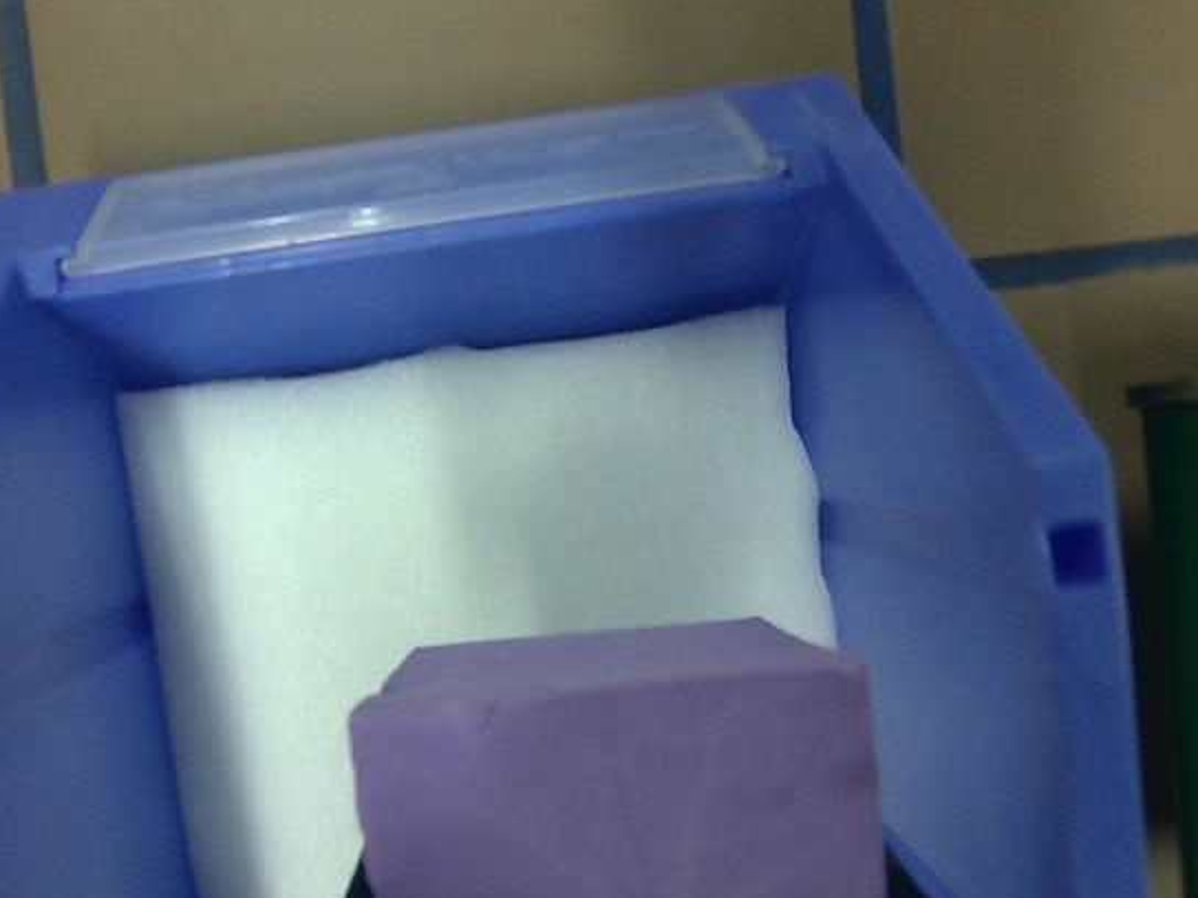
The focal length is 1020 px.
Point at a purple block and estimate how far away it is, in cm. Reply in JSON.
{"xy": [625, 824], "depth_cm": 10.7}
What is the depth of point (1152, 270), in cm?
29.3
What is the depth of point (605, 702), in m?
0.11
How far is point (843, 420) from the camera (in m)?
0.24
